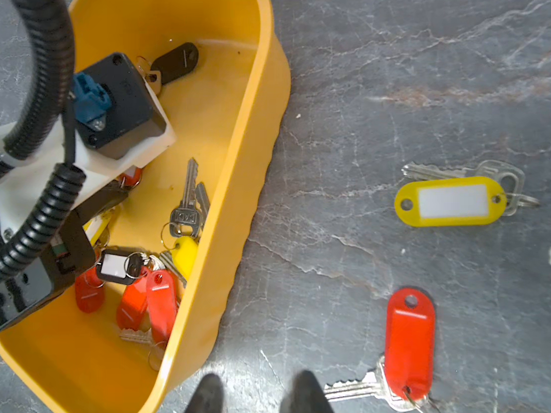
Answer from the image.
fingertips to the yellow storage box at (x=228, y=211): 85 millimetres.
